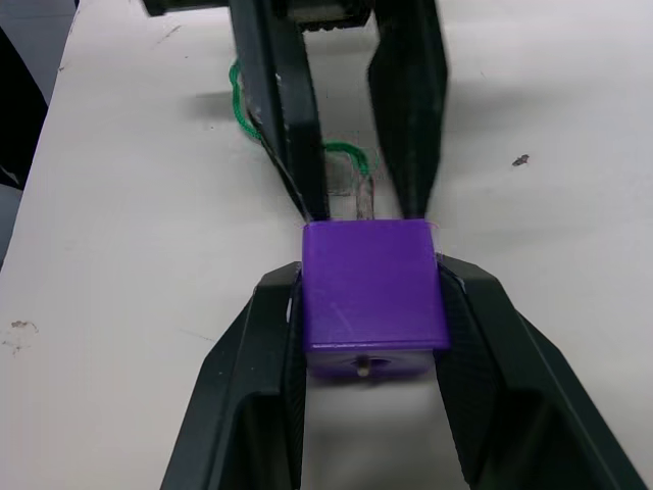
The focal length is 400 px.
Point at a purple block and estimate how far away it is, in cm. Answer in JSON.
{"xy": [372, 300], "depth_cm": 7.7}
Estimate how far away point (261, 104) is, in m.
0.088
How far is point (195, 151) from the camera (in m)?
0.125
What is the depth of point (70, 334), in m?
0.095
